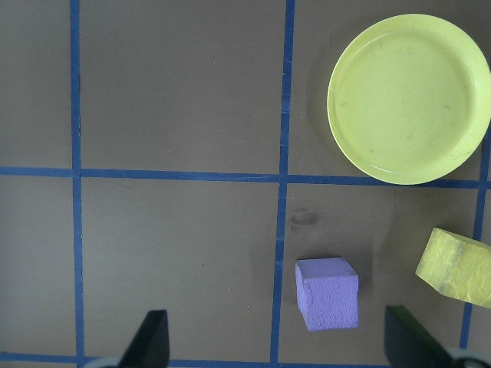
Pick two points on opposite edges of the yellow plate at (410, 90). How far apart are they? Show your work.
True span: about 18.5 cm
Opposite edges: (408, 14), (408, 183)
Span in pixels = 183 - 14 = 169 px
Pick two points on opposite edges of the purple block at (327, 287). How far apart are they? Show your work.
True span: about 7.9 cm
Opposite edges: (325, 258), (330, 328)
Span in pixels = sqrt((330 - 325)^2 + (328 - 258)^2) = 70 px
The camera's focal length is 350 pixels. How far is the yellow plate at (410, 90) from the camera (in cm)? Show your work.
Depth = focal length * true span / span in pixels = 350 * 18.5 / 169 = 38.3 cm
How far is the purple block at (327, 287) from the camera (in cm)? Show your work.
Depth = focal length * true span / span in pixels = 350 * 7.9 / 70 = 39.5 cm
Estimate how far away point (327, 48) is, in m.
0.402
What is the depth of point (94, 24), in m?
0.399
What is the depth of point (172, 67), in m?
0.404
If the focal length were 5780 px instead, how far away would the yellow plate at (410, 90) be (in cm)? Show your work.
Depth = focal length * true span / span in pixels = 5780 * 18.5 / 169 = 632.7 cm
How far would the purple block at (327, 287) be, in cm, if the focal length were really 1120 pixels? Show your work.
Depth = focal length * true span / span in pixels = 1120 * 7.9 / 70 = 126.4 cm
